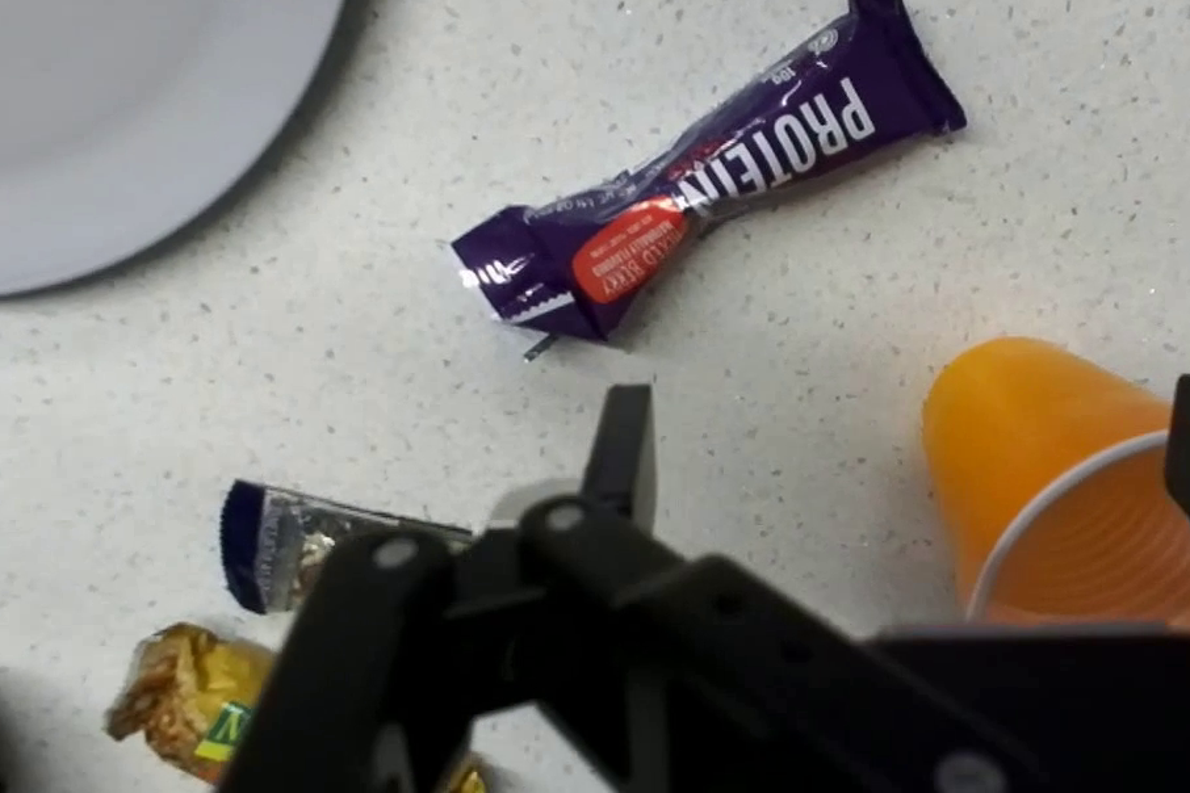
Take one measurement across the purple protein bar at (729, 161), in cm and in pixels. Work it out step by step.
Actual span ≈ 14.2 cm
Edge pixels: (491, 304), (921, 48)
Apparent span = √((921 - 491)² + (304 - 48)²) = 500 px
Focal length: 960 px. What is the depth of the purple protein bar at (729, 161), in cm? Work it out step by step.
Distance = focal length × actual span / apparent span = 960 × 14.2 / 500 = 27.3 cm
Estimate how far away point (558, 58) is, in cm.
27.9
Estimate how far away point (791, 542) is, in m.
0.33
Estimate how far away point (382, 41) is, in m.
0.28
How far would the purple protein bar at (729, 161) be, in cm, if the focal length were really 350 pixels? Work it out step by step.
Distance = focal length × actual span / apparent span = 350 × 14.2 / 500 = 9.9 cm
